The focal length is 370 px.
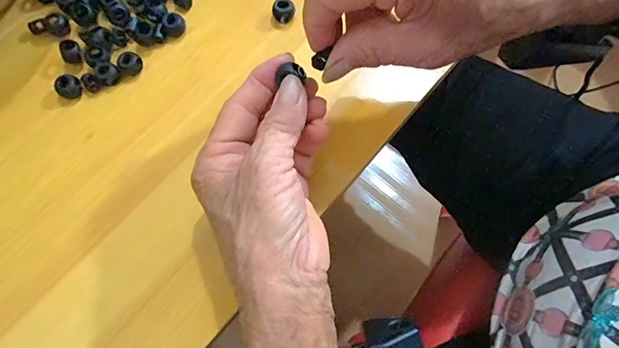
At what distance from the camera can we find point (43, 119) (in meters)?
0.28

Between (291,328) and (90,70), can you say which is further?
(90,70)

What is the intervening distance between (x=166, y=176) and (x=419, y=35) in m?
0.20

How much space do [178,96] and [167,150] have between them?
4.3 centimetres

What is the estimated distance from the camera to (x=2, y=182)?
26.7 cm

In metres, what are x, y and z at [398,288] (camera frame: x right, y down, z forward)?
(0.169, 0.216, 0.710)

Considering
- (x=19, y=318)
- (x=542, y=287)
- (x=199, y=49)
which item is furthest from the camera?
(x=199, y=49)

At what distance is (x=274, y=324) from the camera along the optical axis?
17.1 cm

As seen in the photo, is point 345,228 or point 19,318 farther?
point 345,228

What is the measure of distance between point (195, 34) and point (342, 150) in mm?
151

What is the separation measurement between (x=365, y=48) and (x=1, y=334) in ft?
0.92

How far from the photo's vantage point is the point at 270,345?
17.1 centimetres

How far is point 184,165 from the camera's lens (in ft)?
0.91

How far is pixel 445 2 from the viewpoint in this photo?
0.16 metres

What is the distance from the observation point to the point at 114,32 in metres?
0.29

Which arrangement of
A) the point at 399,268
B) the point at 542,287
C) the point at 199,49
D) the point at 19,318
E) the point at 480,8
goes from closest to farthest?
the point at 480,8 < the point at 19,318 < the point at 542,287 < the point at 199,49 < the point at 399,268

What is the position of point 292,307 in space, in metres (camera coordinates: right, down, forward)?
(-0.008, 0.062, 0.174)

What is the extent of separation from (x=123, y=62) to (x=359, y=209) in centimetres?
55.4

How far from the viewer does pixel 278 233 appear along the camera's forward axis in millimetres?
174

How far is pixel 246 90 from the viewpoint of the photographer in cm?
21.6

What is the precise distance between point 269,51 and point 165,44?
83 millimetres

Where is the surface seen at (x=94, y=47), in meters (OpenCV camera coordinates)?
(-0.164, -0.096, 0.286)

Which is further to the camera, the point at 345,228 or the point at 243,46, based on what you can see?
the point at 345,228
